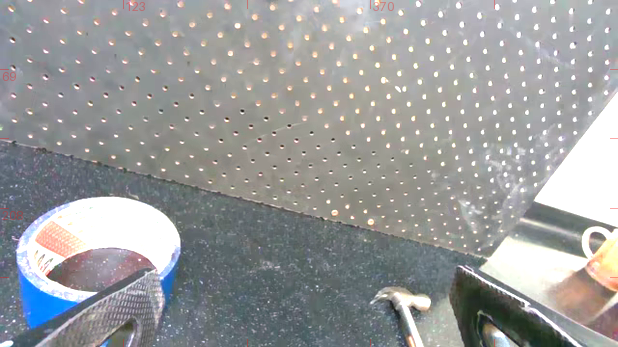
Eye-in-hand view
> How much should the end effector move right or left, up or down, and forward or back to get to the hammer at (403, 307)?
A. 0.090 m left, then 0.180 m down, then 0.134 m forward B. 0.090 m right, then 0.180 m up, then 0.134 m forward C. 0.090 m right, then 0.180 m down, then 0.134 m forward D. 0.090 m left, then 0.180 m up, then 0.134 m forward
C.
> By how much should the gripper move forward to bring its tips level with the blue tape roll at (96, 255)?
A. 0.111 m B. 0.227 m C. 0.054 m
A.
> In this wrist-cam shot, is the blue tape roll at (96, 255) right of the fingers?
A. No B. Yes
A.
